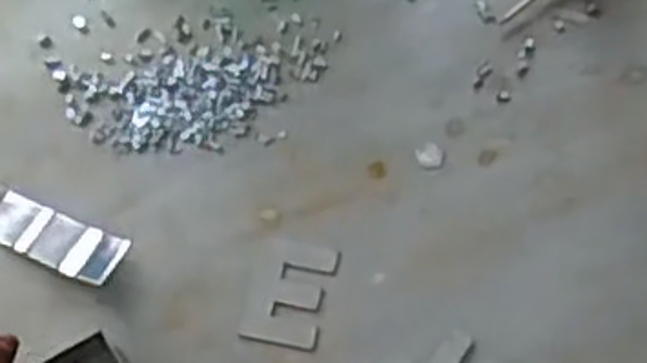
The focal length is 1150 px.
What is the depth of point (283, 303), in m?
0.56
